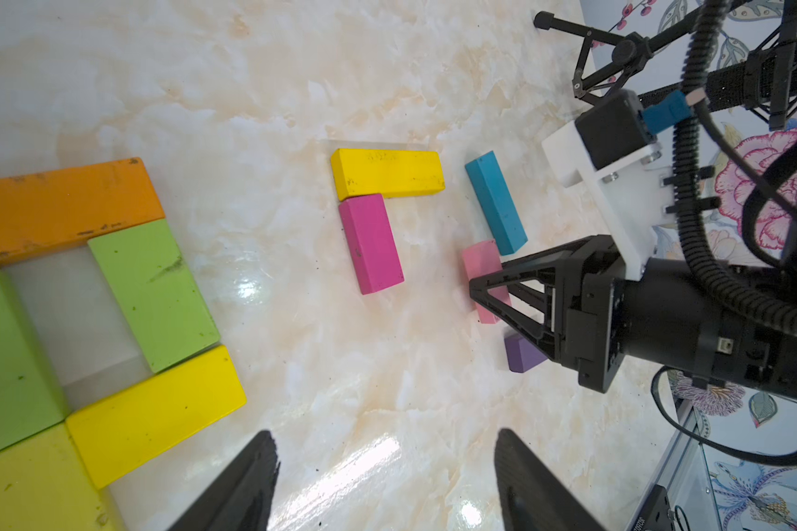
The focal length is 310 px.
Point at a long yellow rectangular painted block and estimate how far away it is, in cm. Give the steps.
Location: (136, 423)
Opposite edges: (143, 381), (173, 445)
Apparent size = sqrt((173 - 143)**2 + (445 - 381)**2) = 71 px
Physical size ~ 2.9 cm
Depth = focal length * physical size / apparent size = 310 * 2.9 / 71 = 12.7 cm
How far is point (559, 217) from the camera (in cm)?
37.4
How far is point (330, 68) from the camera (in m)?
0.222
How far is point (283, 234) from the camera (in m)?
0.190
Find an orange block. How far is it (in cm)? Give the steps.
Location: (17, 217)
Opposite edges: (42, 173), (55, 250)
Apparent size = sqrt((55 - 42)**2 + (250 - 173)**2) = 78 px
Physical size ~ 2.9 cm
Depth = focal length * physical size / apparent size = 310 * 2.9 / 78 = 11.5 cm
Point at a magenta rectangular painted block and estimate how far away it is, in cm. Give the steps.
Location: (362, 212)
Opposite edges: (358, 196), (383, 288)
Apparent size = sqrt((383 - 358)**2 + (288 - 196)**2) = 95 px
Physical size ~ 5.9 cm
Depth = focal length * physical size / apparent size = 310 * 5.9 / 95 = 19.3 cm
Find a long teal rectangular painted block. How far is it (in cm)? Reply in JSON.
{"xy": [483, 169], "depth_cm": 28.1}
